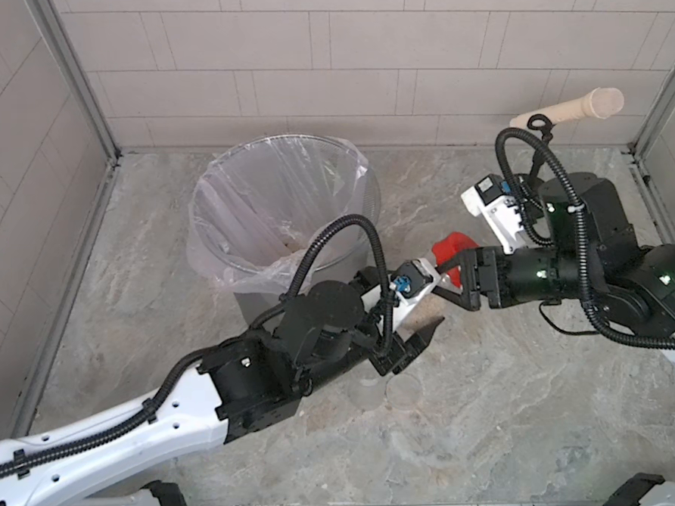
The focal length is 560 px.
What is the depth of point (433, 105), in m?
1.179
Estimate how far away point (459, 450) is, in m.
0.829
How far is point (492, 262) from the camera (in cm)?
58.2
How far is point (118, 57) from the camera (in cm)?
108.4
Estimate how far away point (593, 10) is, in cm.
101.8
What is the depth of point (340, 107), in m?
1.183
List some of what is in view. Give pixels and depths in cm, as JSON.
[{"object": "beige handle on stand", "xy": [600, 103], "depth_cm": 87.0}, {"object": "clear plastic bin liner", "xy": [256, 206], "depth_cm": 88.9}]
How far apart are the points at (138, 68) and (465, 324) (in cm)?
78.9
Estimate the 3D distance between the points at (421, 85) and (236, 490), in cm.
79.8
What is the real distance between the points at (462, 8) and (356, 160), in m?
0.397
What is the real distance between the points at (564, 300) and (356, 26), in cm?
66.8
